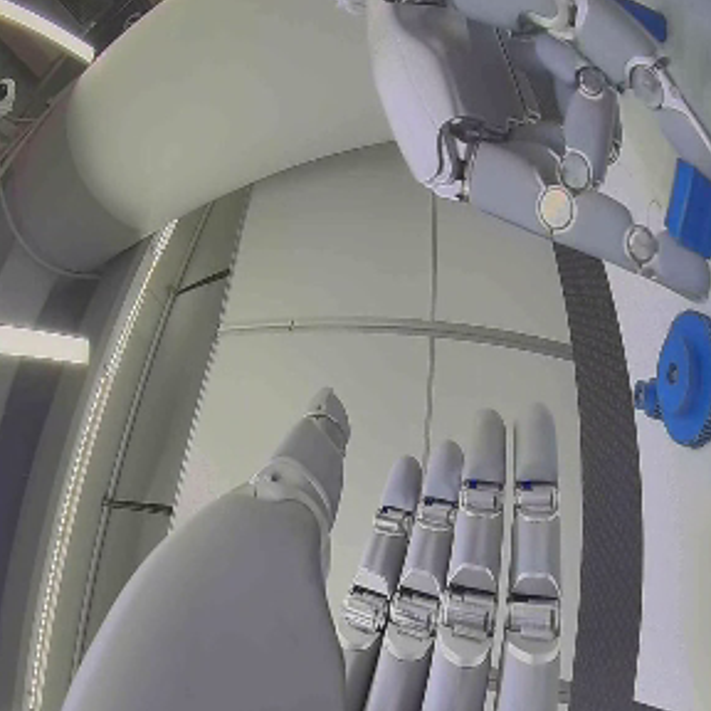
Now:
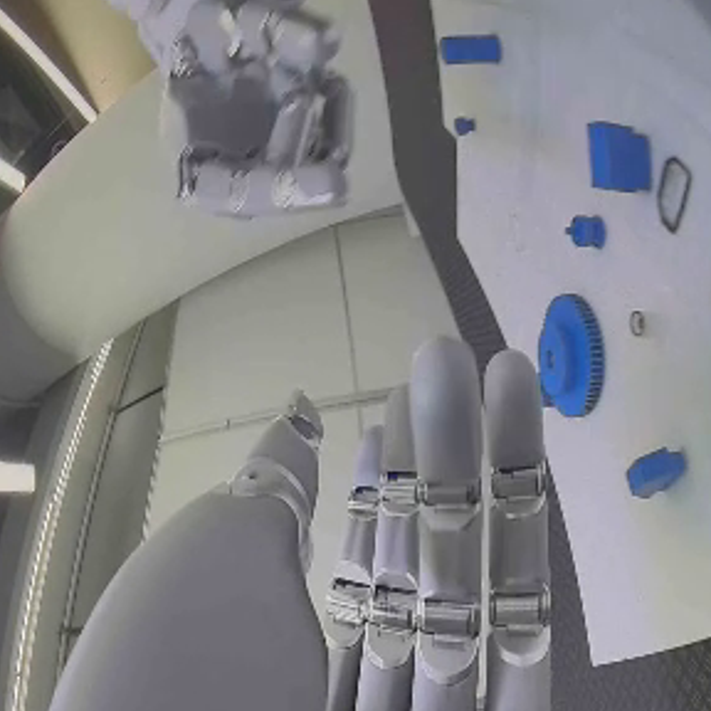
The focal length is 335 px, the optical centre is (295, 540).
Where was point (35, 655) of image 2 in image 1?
[77, 520]
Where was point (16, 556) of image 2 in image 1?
[64, 426]
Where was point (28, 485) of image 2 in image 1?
[82, 356]
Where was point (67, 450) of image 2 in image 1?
[124, 325]
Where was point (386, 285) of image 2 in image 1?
[479, 214]
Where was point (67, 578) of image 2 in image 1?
[114, 452]
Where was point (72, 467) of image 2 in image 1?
[127, 344]
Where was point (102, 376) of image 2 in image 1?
[164, 255]
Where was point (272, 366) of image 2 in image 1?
[347, 272]
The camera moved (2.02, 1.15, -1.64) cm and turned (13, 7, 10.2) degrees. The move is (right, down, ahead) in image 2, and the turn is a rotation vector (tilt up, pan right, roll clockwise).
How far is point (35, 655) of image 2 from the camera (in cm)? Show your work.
In image 1: (77, 520)
Lens distortion: too large to triangulate
Depth by eye ~ 131.5 cm
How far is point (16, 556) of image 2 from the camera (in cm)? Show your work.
In image 1: (64, 426)
Lens distortion: too large to triangulate
Depth by eye ~ 128.1 cm
